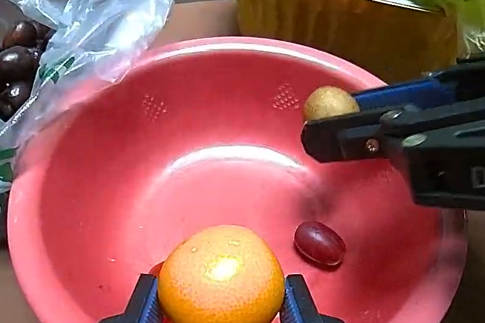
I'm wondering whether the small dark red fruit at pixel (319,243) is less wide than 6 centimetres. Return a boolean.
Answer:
true
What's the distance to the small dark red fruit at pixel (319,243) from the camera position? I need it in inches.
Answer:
roughly 7 inches
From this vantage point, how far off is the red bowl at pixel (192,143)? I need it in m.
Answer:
roughly 0.23 metres
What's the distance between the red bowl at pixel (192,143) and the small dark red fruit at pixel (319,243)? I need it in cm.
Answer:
roughly 10 centimetres
